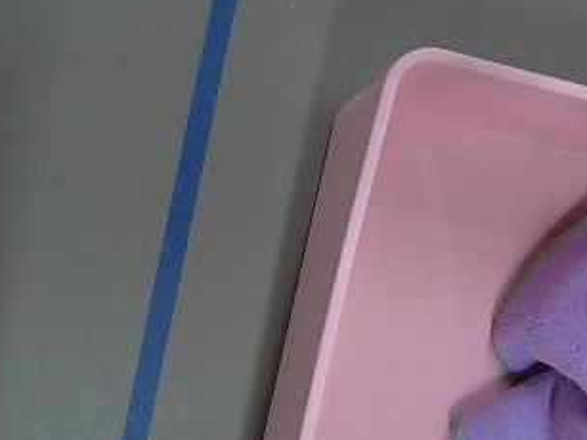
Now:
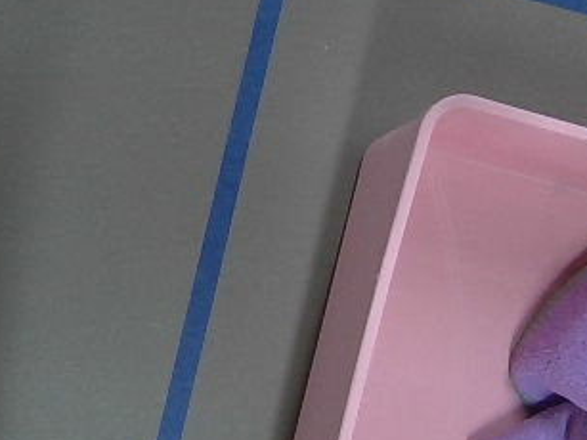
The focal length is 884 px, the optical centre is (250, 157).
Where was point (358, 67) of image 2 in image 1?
[327, 27]
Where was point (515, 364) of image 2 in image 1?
[497, 331]
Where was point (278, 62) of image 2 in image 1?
[242, 23]
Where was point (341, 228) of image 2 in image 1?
[313, 196]
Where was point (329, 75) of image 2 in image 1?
[297, 36]
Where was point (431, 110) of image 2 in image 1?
[396, 64]
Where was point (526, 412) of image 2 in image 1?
[510, 381]
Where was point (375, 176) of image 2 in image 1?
[344, 140]
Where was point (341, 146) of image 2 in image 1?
[311, 110]
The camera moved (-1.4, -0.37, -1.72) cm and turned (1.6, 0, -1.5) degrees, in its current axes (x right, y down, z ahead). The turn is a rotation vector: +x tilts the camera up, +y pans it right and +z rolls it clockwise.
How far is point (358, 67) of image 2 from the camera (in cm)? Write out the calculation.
In image 1: (327, 27)
Lens distortion: small
Without the rotation = (327, 27) rotated by (-1.6, 0, 1.5) degrees = (330, 54)
Parallax in x = 330 - 358 = -28 px
Pixels from centre = 330 - 250 = 80 px
Depth = (focal length * move right - pixels from centre * move ahead) / parallax = (884 * (-1.4) - 80 * (-1.72)) / (-28) = (-1237.6 - (-137.6)) / (-28) = -1100 / (-28) = 39.3 cm
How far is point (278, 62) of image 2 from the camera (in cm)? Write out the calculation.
In image 1: (242, 23)
Lens distortion: small
Without the rotation = (242, 23) rotated by (-1.6, 0, 1.5) degrees = (245, 48)
Parallax in x = 245 - 278 = -33 px
Pixels from centre = 245 - 250 = -5 px
Depth = (focal length * move right - pixels from centre * move ahead) / parallax = (884 * (-1.4) - (-5) * (-1.72)) / (-33) = (-1237.6 - 8.6) / (-33) = -1246.2 / (-33) = 37.8 cm
